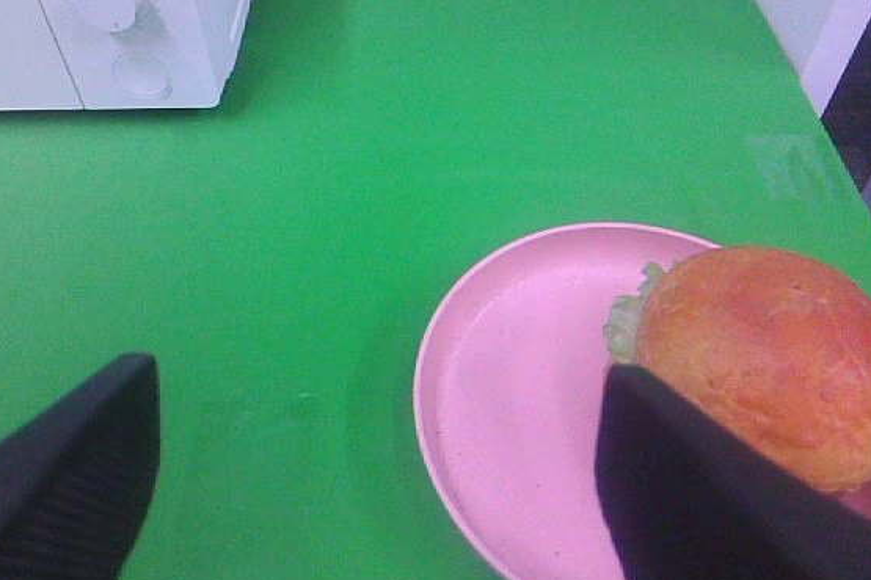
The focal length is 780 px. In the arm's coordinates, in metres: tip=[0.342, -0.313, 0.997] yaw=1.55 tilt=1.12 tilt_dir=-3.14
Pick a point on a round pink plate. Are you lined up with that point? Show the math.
Round pink plate: pixel (512, 397)
Going straight down, the gripper lands: below the image
Offset right in the image ≈ 0.050 m
Offset up in the image ≈ 0.114 m
Image right, in the arm's axes = (cos(yaw), sin(yaw)) = (cos(1.55), sin(1.55)) = (0.021, 1.000)
Image up, in the arm's axes = (-sin(yaw), cos(yaw)) = (-1.000, 0.021)
Move = offset right × image right + offset up × image up = 0.050 × (0.021, 1.000) + 0.114 × (-1.000, 0.021) = (-0.113, 0.052) m
New position = tip + move = (0.342, -0.313) + (-0.113, 0.052) = (0.229, -0.261) m
Distance to move = √((-0.113)² + 0.052²) = 0.124 m
Lined up (within 0.02 m)? 0.124 ≥ 0.02, so no
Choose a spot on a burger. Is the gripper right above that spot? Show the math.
Burger: pixel (771, 356)
Going straight down, the gripper lands: below the image
Offset right in the image ≈ 0.116 m
Offset up in the image ≈ 0.075 m
Image right, in the arm's axes = (cos(yaw), sin(yaw)) = (cos(1.55), sin(1.55)) = (0.021, 1.000)
Image up, in the arm's axes = (-sin(yaw), cos(yaw)) = (-1.000, 0.021)
Move = offset right × image right + offset up × image up = 0.116 × (0.021, 1.000) + 0.075 × (-1.000, 0.021) = (-0.073, 0.118) m
New position = tip + move = (0.342, -0.313) + (-0.073, 0.118) = (0.269, -0.195) m
Distance to move = √((-0.073)² + 0.118²) = 0.139 m
Lined up (within 0.02 m)? 0.139 ≥ 0.02, so no
